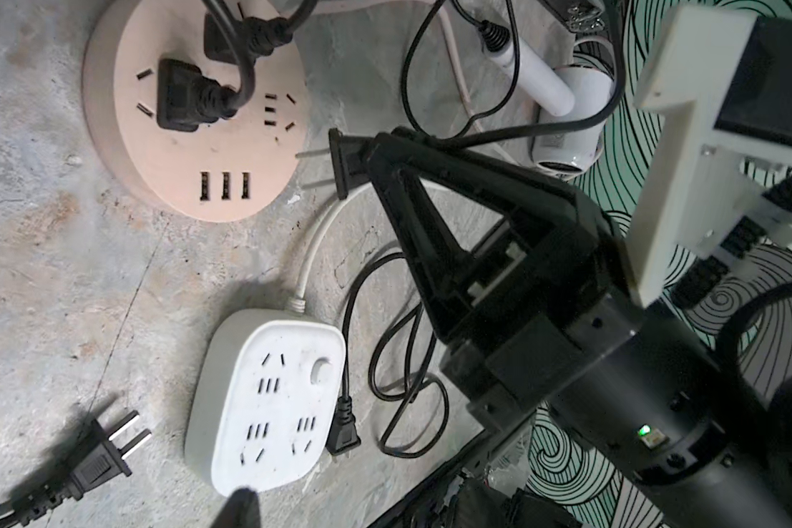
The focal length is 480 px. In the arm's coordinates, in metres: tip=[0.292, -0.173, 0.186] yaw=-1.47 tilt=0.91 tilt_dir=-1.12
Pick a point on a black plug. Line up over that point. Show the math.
Black plug: at (93, 463)
Going straight down, the gripper lands at: (37, 303)
Offset right in the picture ≈ 0.011 m
Offset up in the picture ≈ -0.072 m
Picture right, in the arm's axes = (cos(yaw), sin(yaw)) = (cos(-1.47), sin(-1.47)) = (0.101, -0.995)
Picture up, in the arm's axes = (-sin(yaw), cos(yaw)) = (0.995, 0.101)
Move = offset right · picture right + offset up · picture up = 0.011 · (0.101, -0.995) + (-0.072) · (0.995, 0.101) = (-0.071, -0.018) m
New position = tip + move = (0.292, -0.173) + (-0.071, -0.018) = (0.221, -0.191) m
Distance to move = √((-0.071)² + (-0.018)²) = 0.073 m
Already lined up (within 0.02 m)? 0.073 ≥ 0.02, so no
